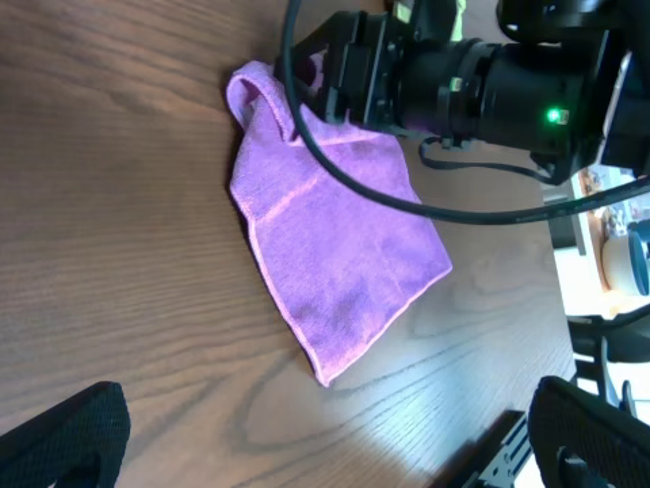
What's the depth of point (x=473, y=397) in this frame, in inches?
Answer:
22 in
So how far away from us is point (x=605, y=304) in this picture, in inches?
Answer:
49 in
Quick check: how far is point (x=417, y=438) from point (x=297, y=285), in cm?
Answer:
23 cm
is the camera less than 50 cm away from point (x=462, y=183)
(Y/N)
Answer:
N
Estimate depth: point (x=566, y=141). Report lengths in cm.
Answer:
22 cm
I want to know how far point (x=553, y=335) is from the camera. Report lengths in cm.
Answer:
83 cm
